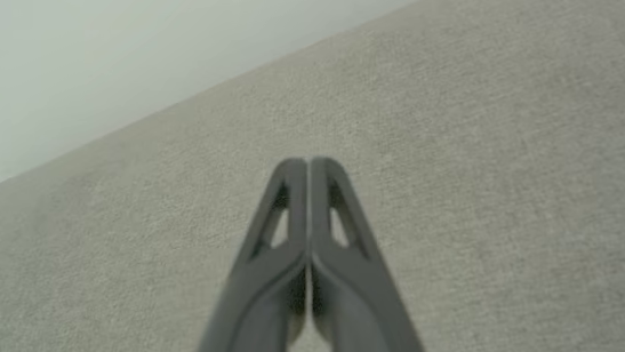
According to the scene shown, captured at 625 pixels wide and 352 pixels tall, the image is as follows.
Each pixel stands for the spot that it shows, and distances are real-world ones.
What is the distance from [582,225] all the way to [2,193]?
0.63 meters

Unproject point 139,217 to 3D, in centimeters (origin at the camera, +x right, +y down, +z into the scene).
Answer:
(-12.6, 3.0, 40.7)

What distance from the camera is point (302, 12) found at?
2.249 feet

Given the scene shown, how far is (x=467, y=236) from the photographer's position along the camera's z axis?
0.835 feet

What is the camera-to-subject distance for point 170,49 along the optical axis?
739 millimetres

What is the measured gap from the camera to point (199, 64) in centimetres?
75.1

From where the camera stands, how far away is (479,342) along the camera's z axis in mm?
222

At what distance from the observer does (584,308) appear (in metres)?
0.21

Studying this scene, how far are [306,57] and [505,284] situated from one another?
31.1 cm

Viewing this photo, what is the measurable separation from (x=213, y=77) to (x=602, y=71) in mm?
559

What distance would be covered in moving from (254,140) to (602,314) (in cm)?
26.3

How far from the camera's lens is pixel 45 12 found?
2.371ft

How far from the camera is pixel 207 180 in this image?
400 millimetres

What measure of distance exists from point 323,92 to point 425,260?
191mm

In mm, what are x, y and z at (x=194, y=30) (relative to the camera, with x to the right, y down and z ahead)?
(-154, -191, 716)

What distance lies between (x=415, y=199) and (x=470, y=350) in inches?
3.34

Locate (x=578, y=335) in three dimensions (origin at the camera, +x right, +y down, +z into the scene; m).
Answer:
(0.097, 0.058, 0.207)

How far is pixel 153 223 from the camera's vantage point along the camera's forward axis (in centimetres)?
39.4
